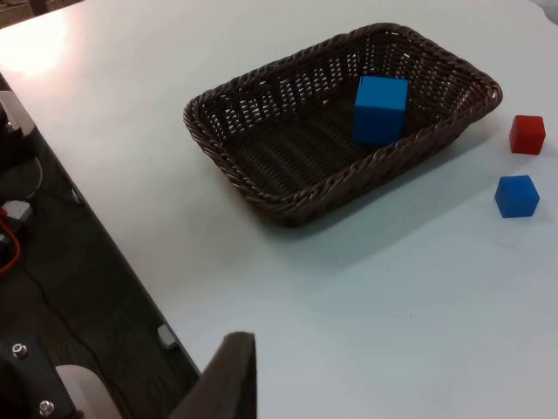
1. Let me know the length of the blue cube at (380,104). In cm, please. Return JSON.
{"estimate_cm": 6.9}
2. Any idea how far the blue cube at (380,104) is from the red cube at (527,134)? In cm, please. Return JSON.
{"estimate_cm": 16.0}
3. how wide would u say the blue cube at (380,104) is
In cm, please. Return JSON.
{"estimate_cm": 5.0}
